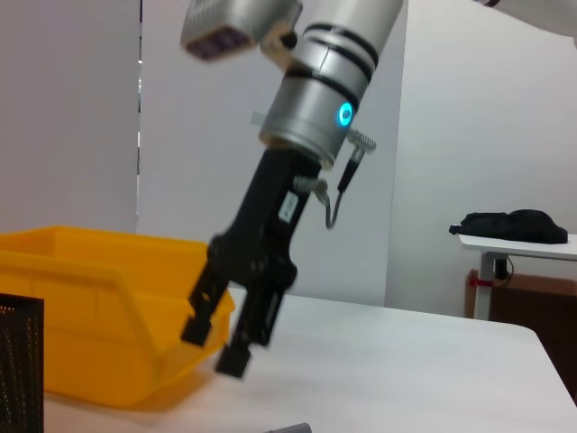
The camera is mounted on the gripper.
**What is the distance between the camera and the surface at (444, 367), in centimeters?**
57.3 cm

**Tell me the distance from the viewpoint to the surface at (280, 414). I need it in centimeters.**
45.3 cm

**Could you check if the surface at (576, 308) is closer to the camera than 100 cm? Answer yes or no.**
no

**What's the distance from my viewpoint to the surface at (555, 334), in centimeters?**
229.3 cm

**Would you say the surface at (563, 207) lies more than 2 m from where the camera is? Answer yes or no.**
yes

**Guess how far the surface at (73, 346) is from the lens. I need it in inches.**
17.4 in

